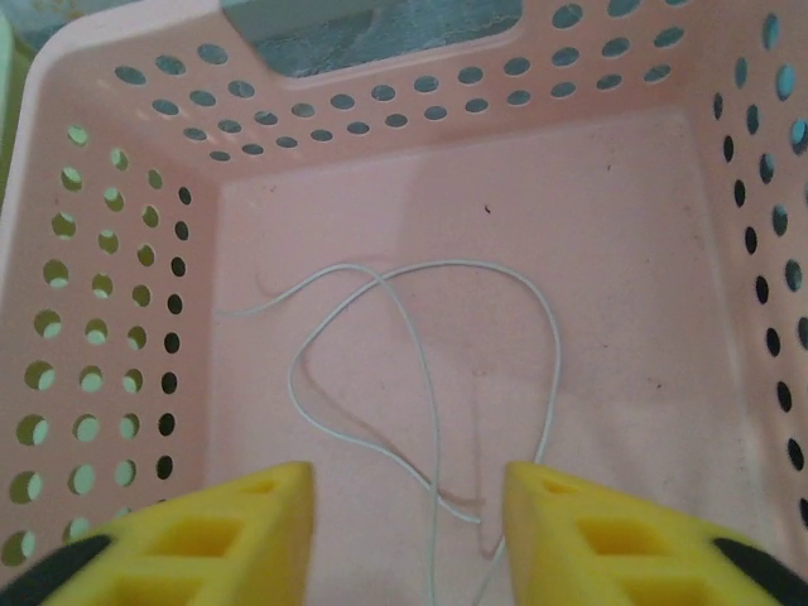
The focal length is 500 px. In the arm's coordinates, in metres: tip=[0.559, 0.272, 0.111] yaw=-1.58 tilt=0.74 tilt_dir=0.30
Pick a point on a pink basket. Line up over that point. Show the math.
Pink basket: pixel (626, 167)
Spot straight below the gripper: (472, 457)
Gap right in the image: about 0.058 m
Gap up in the image: about 0.100 m
Image right, in the arm's axes = (cos(yaw), sin(yaw)) = (cos(-1.58), sin(-1.58)) = (-0.009, -1.000)
Image up, in the arm's axes = (-sin(yaw), cos(yaw)) = (1.000, -0.009)
Move = gap right * image right + gap up * image up = 0.058 * (-0.009, -1.000) + 0.100 * (1.000, -0.009) = (0.099, -0.059) m
New position = tip + move = (0.559, 0.272) + (0.099, -0.059) = (0.658, 0.213) m
Distance to move = sqrt(0.099^2 + (-0.059)^2) = 0.115 m
Lined up to begin with (within 0.02 m)? 0.115 >= 0.02, so no
